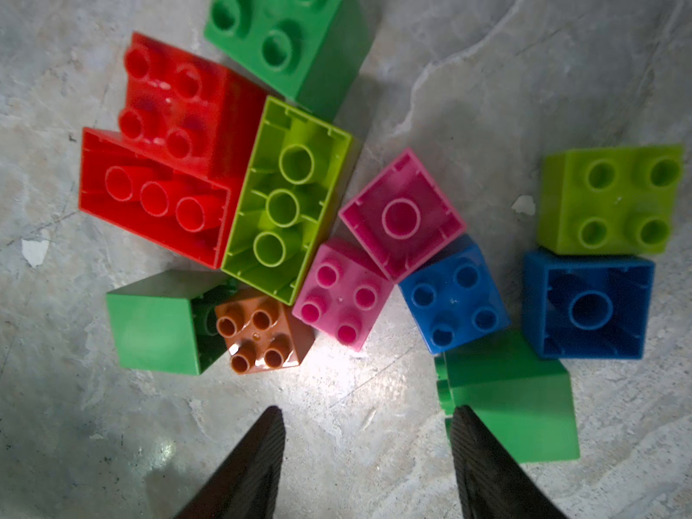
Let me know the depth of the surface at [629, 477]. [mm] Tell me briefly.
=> Its depth is about 130 mm.
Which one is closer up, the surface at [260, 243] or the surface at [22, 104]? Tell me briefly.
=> The surface at [260, 243], it seems.
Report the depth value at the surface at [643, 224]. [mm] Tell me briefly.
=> 85 mm from the camera.
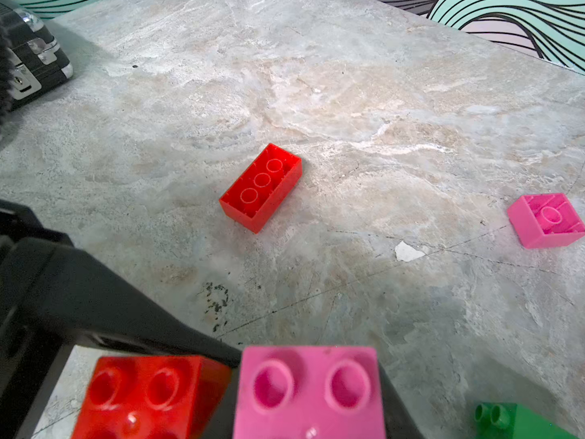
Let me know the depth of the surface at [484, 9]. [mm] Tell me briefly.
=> Its depth is about 346 mm.
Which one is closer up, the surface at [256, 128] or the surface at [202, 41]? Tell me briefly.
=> The surface at [256, 128], it seems.
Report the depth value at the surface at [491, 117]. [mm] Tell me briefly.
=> 263 mm from the camera.
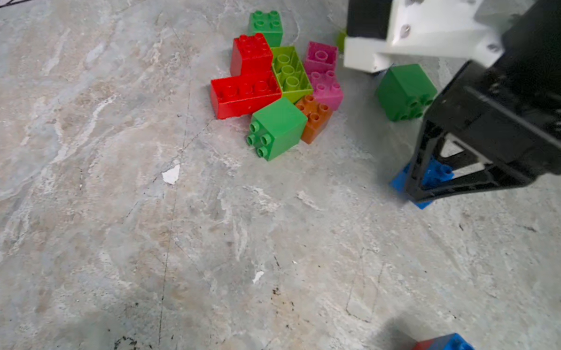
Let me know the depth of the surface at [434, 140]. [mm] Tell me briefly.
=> Its depth is about 249 mm.
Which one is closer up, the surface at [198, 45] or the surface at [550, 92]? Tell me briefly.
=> The surface at [550, 92], it seems.
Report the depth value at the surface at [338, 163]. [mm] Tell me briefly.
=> 324 mm from the camera.
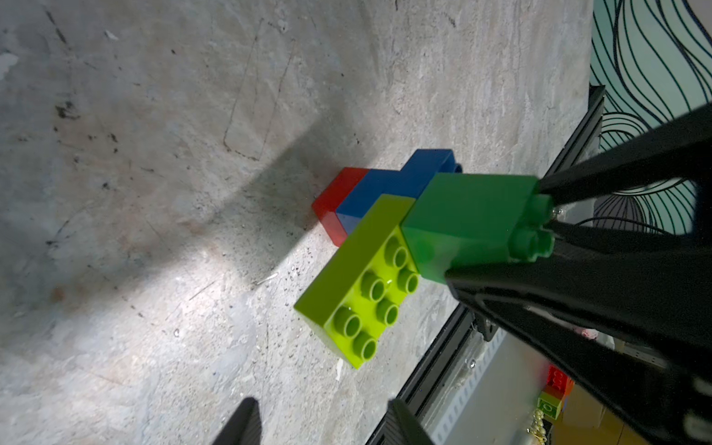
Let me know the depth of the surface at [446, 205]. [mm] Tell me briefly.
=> Its depth is about 126 mm.
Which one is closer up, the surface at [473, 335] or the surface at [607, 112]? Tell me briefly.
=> The surface at [473, 335], it seems.
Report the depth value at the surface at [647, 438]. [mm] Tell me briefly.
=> 93 mm from the camera.
